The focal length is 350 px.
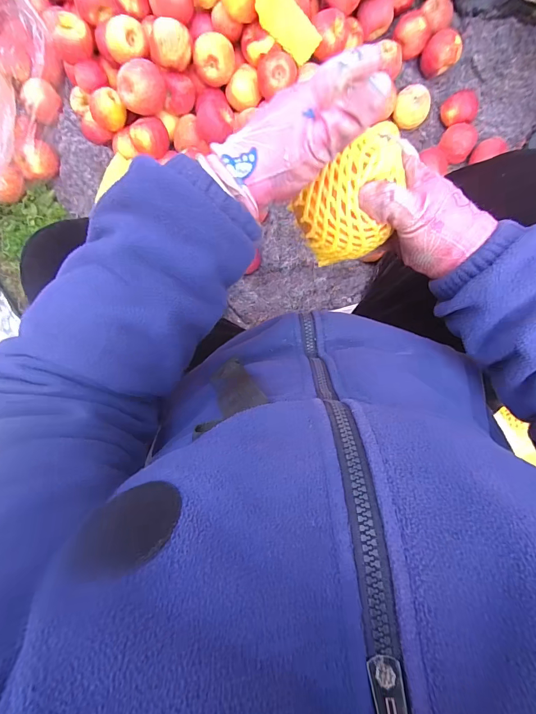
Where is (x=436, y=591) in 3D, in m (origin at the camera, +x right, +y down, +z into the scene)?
(0.061, 0.085, 0.127)

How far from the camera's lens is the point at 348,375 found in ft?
0.89

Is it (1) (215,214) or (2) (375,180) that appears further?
(2) (375,180)

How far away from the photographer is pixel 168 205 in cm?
21.1

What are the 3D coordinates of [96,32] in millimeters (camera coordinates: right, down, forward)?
(-363, -687, 743)

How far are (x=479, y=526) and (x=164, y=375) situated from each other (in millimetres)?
206

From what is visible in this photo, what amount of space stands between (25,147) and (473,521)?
40.25 inches

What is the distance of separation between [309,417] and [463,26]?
1.00 meters

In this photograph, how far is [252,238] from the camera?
9.72 inches

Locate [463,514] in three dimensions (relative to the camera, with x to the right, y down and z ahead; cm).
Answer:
(7.7, 6.2, 13.9)

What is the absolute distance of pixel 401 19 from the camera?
0.73 meters

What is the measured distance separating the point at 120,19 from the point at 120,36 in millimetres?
25

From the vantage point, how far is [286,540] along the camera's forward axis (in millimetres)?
142

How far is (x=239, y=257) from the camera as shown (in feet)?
0.82

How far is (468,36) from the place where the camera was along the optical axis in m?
0.74

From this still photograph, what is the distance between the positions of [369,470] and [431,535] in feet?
0.11

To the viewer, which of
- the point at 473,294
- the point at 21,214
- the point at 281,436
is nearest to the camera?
the point at 281,436

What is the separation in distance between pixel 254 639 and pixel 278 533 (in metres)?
0.04

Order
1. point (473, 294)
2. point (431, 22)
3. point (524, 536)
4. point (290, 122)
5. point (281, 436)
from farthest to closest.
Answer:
point (431, 22)
point (473, 294)
point (290, 122)
point (281, 436)
point (524, 536)

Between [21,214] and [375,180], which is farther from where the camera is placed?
[21,214]

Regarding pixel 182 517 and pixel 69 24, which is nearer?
pixel 182 517

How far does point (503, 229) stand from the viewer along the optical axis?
10.12 inches

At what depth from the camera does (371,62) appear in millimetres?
252
